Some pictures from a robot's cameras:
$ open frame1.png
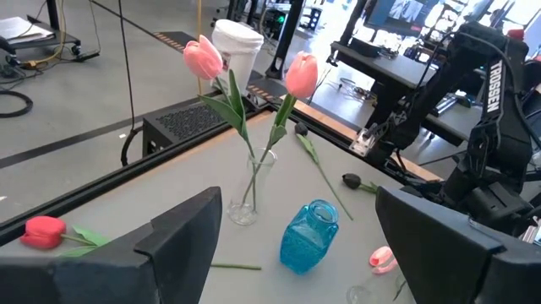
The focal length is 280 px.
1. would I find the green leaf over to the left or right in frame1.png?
left
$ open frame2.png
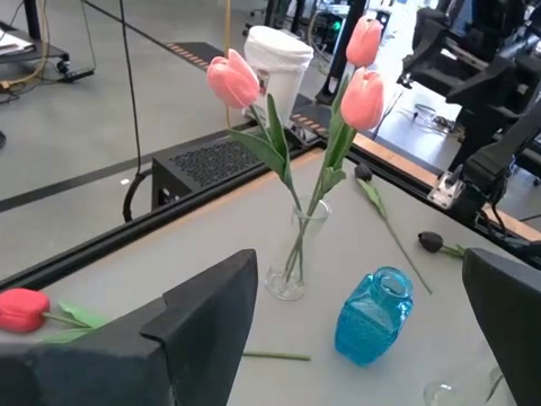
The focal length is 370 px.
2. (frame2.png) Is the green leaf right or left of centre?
left
